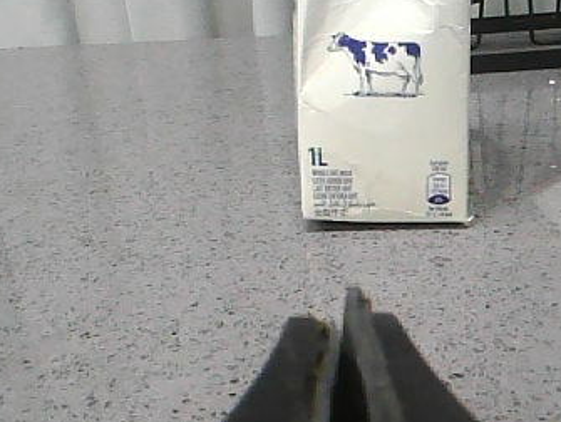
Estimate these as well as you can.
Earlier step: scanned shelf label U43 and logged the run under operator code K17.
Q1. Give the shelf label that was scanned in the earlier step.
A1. The scanned shelf label was U43.

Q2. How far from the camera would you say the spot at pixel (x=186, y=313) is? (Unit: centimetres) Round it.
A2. ~32 cm

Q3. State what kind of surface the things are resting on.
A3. A speckled grey countertop

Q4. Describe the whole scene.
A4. A white carton with a blue and white cow picture stands on a speckled grey surface. Part of a black rack is visible behind it at the upper right, and something pale runs along the back. The dark, blurry jaws of a gripper reach in from the bottom edge.

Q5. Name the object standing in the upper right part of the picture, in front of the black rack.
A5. It is a one-litre milk carton with a cow printed on it.

